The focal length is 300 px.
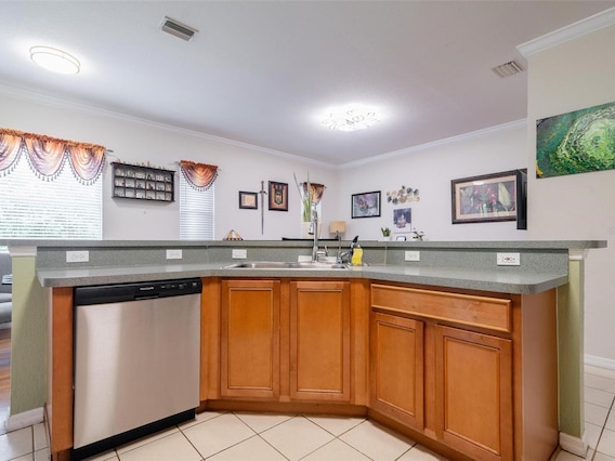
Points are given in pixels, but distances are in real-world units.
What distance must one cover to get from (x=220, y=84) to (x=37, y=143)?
7.52 feet

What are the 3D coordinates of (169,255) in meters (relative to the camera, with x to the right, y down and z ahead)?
(-1.04, 0.19, 2.27)

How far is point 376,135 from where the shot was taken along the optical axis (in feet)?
16.6

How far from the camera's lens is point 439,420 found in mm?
1515

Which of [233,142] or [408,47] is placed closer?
[408,47]

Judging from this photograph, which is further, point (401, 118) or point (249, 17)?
point (401, 118)

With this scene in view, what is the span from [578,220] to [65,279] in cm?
354

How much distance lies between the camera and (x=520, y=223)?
11.8 feet

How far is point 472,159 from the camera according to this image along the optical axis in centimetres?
500

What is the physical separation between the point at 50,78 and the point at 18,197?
4.62ft

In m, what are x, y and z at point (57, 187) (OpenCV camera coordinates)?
(-3.11, -0.53, 3.71)

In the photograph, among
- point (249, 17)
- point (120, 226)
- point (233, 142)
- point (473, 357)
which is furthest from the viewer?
point (233, 142)

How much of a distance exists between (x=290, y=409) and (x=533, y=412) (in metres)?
1.28

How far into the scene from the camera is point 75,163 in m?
3.76

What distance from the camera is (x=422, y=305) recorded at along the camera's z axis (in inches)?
61.7

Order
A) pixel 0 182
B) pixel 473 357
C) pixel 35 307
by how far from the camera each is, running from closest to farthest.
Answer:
pixel 473 357 → pixel 35 307 → pixel 0 182

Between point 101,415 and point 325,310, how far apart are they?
1273 millimetres

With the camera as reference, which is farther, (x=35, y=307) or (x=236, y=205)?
(x=236, y=205)

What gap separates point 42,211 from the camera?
11.8 ft

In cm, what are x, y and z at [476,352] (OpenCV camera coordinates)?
(77, 55, 140)

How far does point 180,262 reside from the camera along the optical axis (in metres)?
2.29

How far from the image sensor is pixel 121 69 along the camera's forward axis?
3.04 metres

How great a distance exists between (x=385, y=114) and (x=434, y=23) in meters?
1.75
